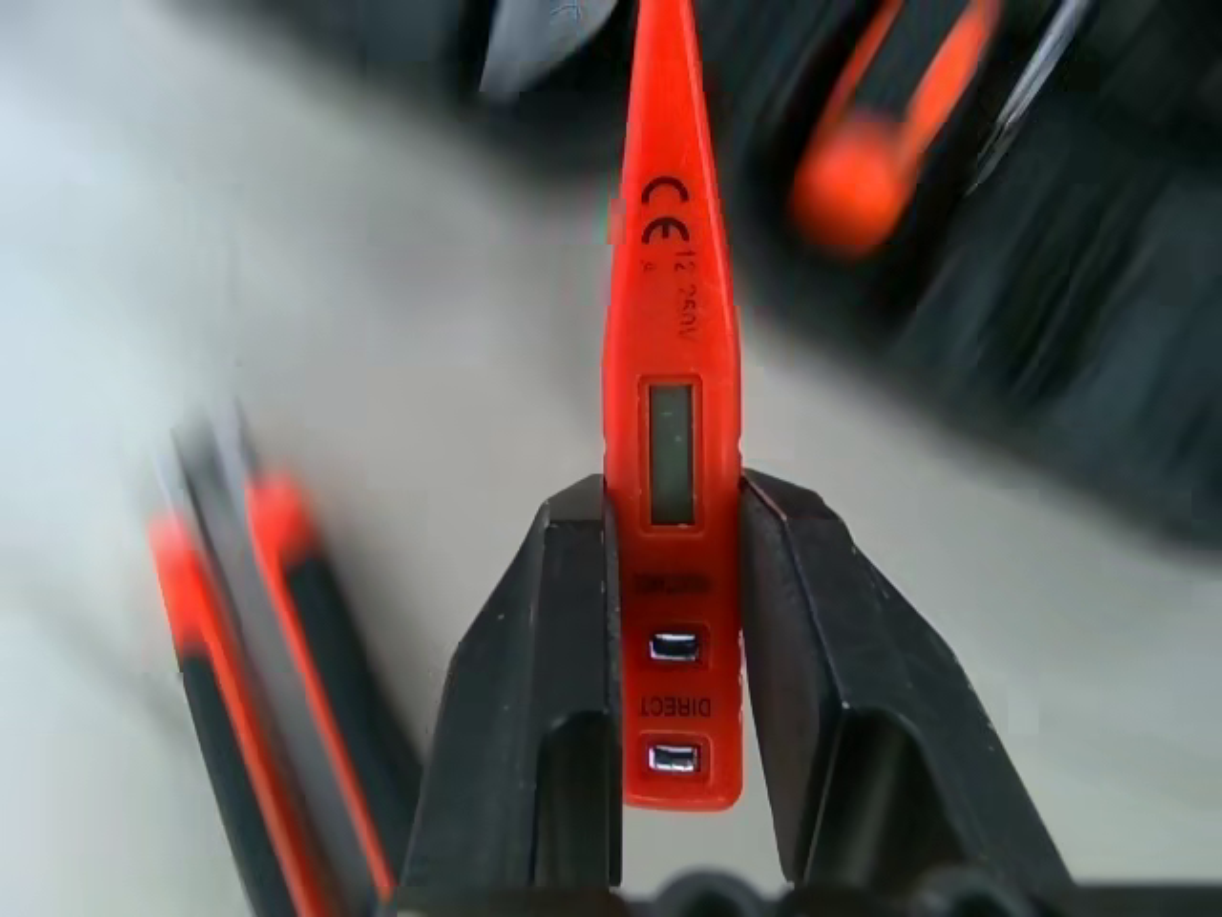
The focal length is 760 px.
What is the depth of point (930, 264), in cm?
13.4
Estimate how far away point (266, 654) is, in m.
0.133
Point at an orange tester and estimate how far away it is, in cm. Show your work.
Pixel: (673, 386)
Endpoints: (604, 405), (739, 404)
Span in the image = √((739 - 604)² + (405 - 404)²) = 135 px
True span ≈ 1.6 cm
Distance from the camera = focal length · true span / span in the image = 760 · 1.6 / 135 = 9.0 cm
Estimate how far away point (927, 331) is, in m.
0.132
